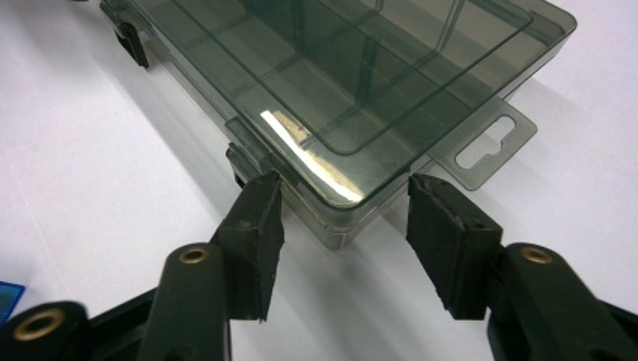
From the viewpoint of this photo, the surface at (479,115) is 116 millimeters away.
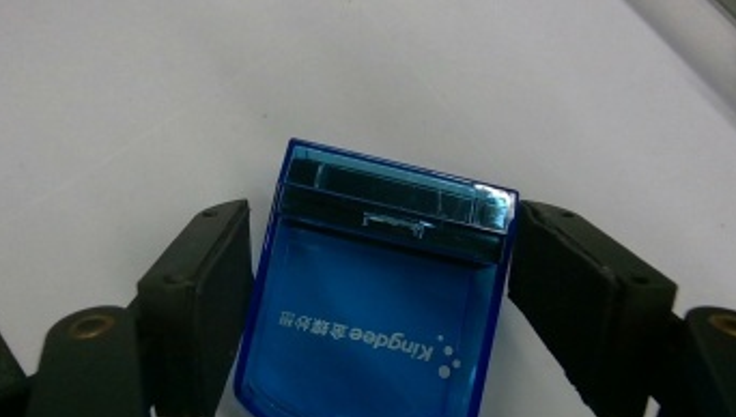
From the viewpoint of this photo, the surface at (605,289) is 70 millimeters away.
